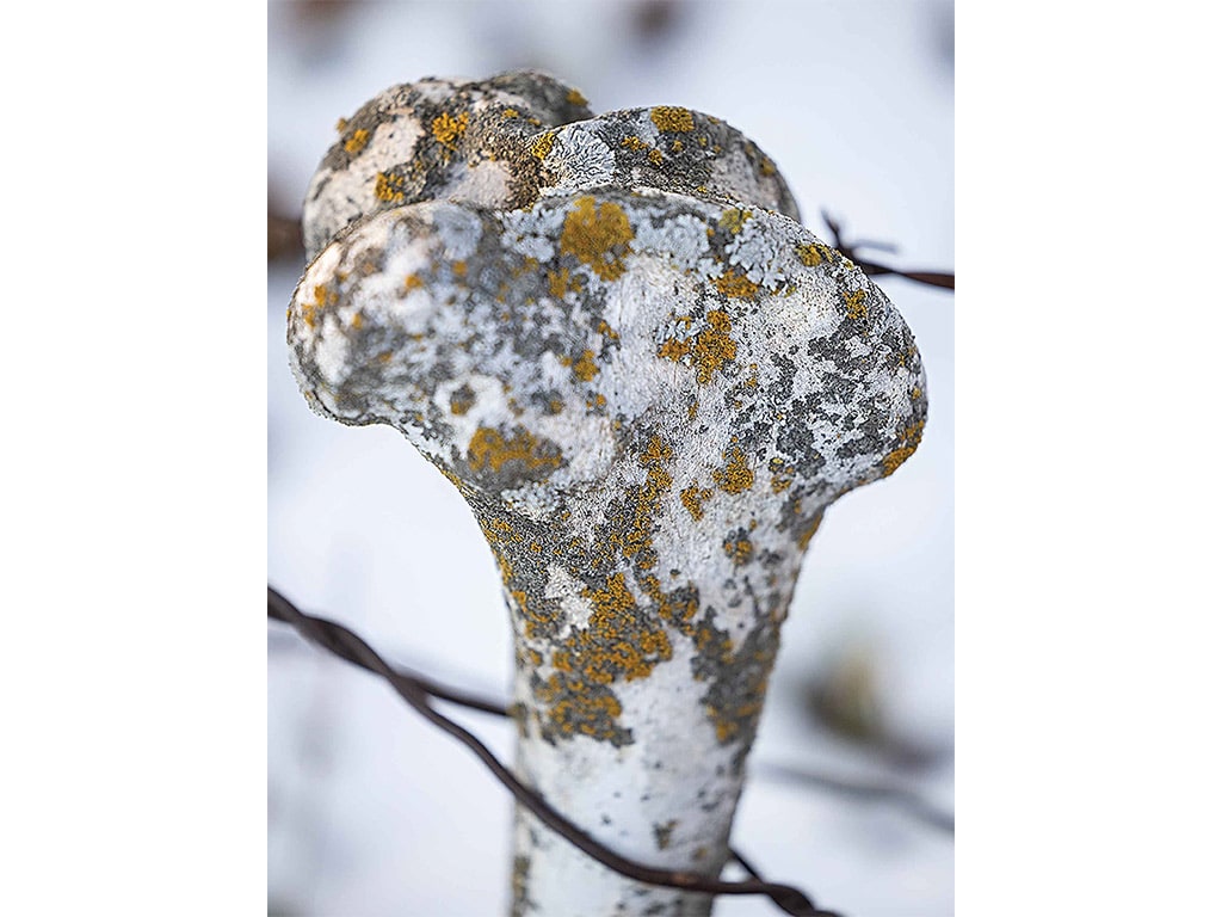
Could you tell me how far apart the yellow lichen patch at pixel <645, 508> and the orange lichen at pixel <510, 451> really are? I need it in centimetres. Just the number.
2.9
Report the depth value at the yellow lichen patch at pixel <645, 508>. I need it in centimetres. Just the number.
31.0
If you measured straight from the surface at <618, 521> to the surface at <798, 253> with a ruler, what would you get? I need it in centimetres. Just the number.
5.2
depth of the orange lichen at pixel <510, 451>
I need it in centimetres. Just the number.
29.3
